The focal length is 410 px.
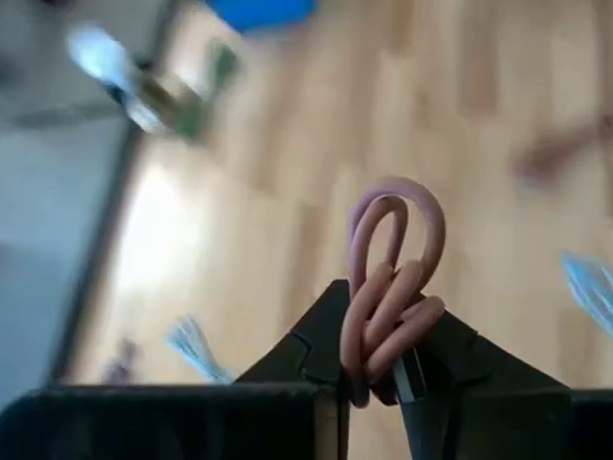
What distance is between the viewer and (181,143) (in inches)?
24.47

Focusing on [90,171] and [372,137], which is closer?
[372,137]

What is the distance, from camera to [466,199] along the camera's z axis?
404mm

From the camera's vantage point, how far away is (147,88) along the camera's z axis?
24.35 inches

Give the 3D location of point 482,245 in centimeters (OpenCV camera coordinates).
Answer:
(16.7, 1.5, 38.4)

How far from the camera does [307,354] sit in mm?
69

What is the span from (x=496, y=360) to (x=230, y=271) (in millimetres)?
461

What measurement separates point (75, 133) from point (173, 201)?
7.603ft

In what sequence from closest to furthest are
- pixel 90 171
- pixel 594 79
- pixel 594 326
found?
1. pixel 594 326
2. pixel 594 79
3. pixel 90 171

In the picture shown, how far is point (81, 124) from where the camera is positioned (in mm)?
2522

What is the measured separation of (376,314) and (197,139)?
0.58 m

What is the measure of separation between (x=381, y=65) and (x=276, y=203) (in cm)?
21.3

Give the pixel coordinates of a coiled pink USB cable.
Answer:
(392, 274)

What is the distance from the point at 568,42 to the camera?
40.8 centimetres

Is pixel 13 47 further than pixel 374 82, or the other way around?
pixel 13 47

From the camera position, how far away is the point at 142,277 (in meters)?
0.57

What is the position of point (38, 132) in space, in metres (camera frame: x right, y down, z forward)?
(-1.695, -0.620, 2.702)

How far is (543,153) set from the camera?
0.38 meters
